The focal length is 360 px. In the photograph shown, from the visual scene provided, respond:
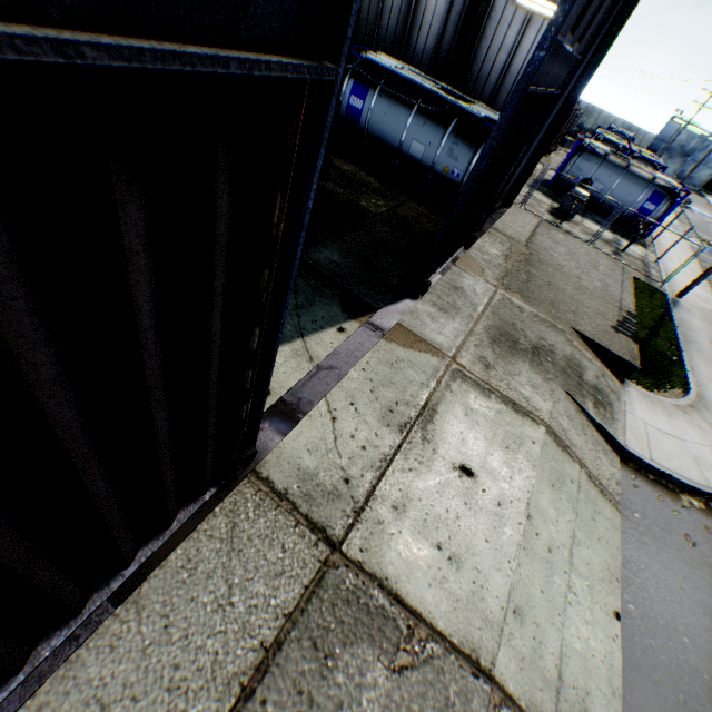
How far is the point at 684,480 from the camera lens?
323 inches

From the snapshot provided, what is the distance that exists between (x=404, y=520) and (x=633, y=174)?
86.6 ft

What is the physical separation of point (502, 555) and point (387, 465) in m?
2.02

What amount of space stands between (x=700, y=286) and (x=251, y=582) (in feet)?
84.8

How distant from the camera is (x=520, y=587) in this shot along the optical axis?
16.1 ft

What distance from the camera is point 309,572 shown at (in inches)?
165

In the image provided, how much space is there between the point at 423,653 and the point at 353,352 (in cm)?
449

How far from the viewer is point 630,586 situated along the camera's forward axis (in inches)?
243

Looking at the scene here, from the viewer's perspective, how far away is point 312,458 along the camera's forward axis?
515cm

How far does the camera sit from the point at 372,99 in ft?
43.7

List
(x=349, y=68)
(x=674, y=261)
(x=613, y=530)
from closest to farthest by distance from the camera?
(x=613, y=530)
(x=349, y=68)
(x=674, y=261)

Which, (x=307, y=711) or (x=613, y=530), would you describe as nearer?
(x=307, y=711)

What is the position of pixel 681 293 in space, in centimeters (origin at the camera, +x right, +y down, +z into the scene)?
(1511, -292, 1653)

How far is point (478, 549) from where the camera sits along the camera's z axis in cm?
504

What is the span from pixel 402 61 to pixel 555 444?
54.5 feet

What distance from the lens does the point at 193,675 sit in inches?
132

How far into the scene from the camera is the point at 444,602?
14.6 ft

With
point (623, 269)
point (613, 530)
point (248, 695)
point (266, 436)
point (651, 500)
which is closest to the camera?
point (248, 695)

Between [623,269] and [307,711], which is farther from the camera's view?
[623,269]

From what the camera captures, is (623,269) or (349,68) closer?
(349,68)

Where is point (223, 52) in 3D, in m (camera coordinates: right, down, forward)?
(-0.49, -1.12, 1.32)

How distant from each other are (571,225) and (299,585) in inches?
862

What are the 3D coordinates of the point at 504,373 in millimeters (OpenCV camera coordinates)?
(3307, 384, 7926)
